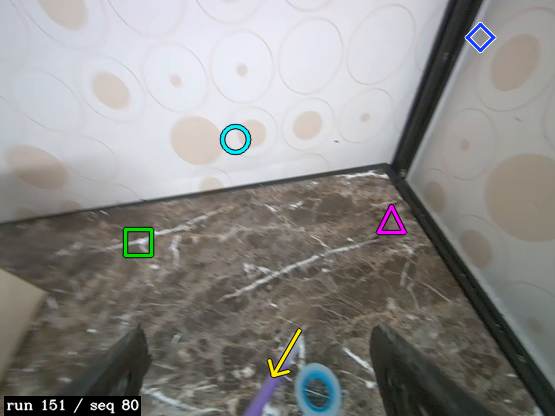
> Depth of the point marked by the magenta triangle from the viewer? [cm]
42.6
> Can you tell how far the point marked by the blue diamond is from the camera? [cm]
34.9
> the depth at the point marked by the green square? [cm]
42.7
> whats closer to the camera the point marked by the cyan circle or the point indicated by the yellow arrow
point indicated by the yellow arrow
